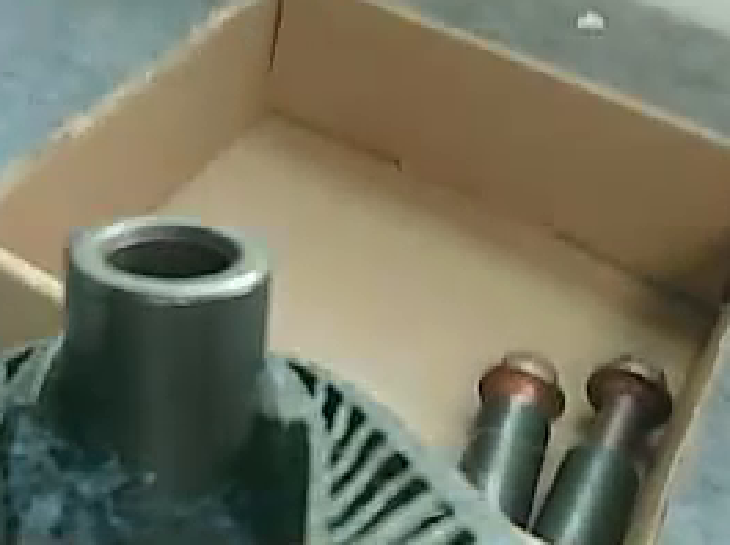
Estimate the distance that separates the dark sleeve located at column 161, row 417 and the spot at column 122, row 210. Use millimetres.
234
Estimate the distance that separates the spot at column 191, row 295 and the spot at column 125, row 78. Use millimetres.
318
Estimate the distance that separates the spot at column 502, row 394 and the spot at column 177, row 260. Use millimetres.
197
